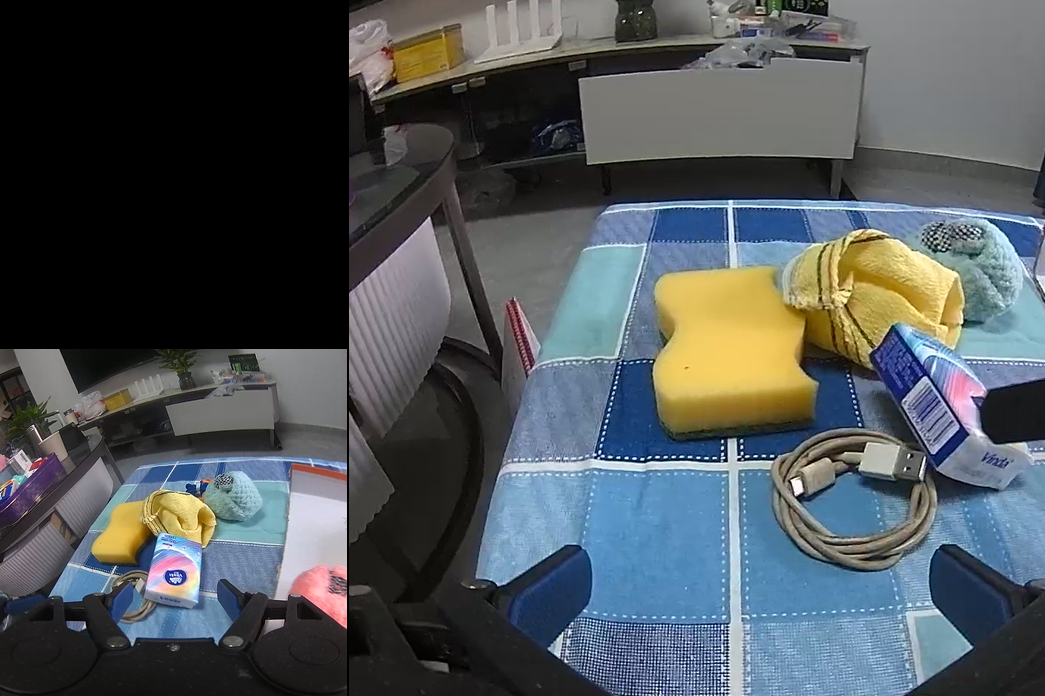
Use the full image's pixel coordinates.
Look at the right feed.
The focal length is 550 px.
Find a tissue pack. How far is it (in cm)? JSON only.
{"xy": [941, 402], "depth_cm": 20.2}
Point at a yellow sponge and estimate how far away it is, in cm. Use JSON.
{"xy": [728, 352], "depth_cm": 23.8}
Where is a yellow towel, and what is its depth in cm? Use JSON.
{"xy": [873, 293], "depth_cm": 25.7}
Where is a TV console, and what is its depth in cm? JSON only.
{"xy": [722, 110], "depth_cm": 98.1}
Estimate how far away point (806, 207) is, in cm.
42.3
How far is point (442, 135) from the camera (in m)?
0.459
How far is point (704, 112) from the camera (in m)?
0.981
